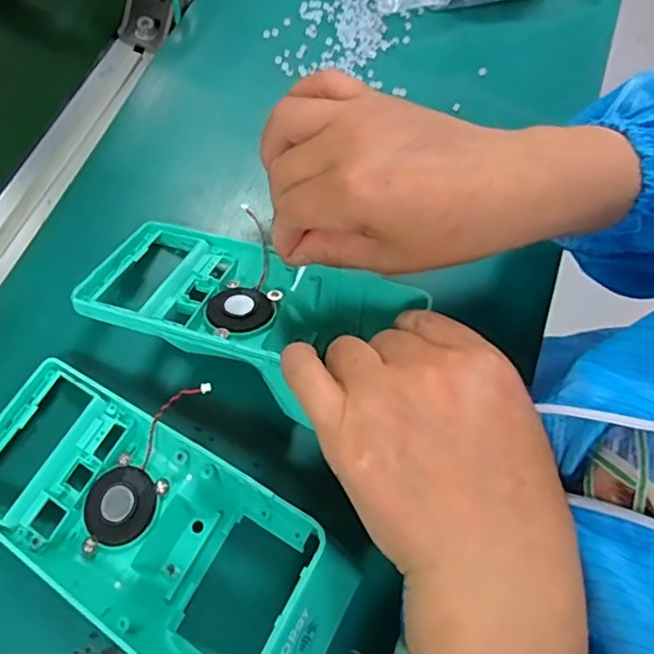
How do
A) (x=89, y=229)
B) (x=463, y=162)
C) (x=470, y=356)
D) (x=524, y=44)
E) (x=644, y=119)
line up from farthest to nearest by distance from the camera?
(x=524, y=44)
(x=89, y=229)
(x=644, y=119)
(x=463, y=162)
(x=470, y=356)

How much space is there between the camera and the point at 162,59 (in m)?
0.377

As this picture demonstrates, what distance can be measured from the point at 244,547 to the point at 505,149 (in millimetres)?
222

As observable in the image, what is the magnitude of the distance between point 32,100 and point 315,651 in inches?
14.40

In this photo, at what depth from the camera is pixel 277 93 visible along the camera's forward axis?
0.391 metres

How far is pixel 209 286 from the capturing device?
12.06 inches

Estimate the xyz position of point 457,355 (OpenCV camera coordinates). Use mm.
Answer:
(47, 9, 224)

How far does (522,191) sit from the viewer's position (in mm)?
248

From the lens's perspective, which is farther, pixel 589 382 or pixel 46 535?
pixel 46 535

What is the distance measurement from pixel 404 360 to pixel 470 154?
0.095 m

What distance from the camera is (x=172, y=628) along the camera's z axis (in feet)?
0.883

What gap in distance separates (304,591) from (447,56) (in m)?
0.367

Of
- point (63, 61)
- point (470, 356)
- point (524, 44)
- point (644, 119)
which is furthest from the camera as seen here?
point (524, 44)

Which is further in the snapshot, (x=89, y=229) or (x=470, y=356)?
(x=89, y=229)

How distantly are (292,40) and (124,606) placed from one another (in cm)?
36.7

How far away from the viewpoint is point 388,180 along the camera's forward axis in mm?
241

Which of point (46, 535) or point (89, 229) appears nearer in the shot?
point (46, 535)

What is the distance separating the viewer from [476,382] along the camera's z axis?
0.216 m

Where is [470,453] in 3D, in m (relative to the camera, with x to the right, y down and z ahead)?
(0.047, 0.042, 0.209)

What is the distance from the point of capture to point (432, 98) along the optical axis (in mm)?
410

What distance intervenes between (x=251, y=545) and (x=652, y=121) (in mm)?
274

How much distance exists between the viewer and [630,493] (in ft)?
0.737

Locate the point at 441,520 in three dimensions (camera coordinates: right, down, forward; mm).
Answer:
(36, 63, 204)
